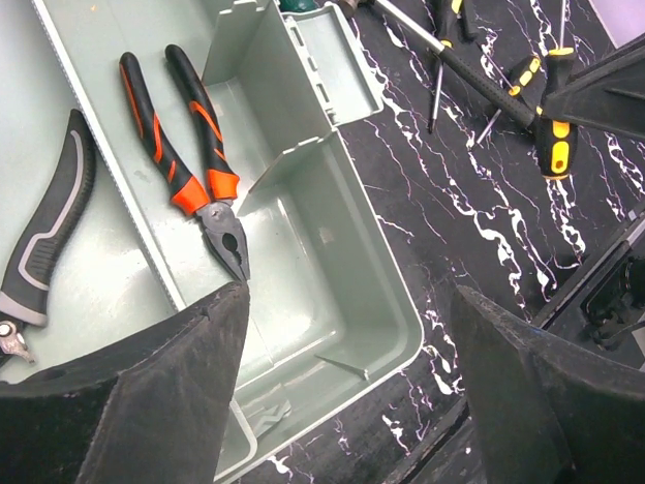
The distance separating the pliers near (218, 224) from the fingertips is 227 millimetres.
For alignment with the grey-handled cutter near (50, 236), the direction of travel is left.
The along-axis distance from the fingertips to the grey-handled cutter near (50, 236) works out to 50 millimetres.
